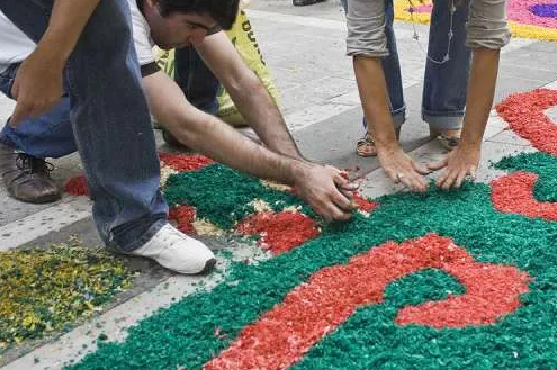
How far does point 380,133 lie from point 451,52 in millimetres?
540

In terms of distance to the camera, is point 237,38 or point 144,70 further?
point 237,38

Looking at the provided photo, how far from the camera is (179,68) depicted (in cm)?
335

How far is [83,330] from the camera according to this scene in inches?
78.2

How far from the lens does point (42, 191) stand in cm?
279

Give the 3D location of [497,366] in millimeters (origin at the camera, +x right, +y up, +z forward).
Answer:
(447, -369, 1690)

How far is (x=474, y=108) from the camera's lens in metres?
2.74

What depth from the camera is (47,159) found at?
10.5 feet

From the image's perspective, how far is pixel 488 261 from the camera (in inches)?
86.1

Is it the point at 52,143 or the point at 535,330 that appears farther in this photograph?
the point at 52,143

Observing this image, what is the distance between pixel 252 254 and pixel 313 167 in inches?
12.0

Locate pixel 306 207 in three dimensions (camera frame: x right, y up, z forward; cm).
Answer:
(9, -7, 260)

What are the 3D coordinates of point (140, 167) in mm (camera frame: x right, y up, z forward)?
(-365, 47, 2270)

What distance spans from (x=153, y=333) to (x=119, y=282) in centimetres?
32

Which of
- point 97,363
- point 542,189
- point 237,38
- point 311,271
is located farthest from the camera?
point 237,38

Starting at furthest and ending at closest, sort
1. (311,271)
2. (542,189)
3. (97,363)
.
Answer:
(542,189) > (311,271) > (97,363)

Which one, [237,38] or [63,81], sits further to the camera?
[237,38]

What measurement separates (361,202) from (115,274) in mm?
819

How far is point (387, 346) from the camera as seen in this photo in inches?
70.7

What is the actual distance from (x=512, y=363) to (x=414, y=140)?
5.61ft

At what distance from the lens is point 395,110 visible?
320 cm

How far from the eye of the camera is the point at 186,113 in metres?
2.45

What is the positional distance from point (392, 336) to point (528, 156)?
4.50 feet
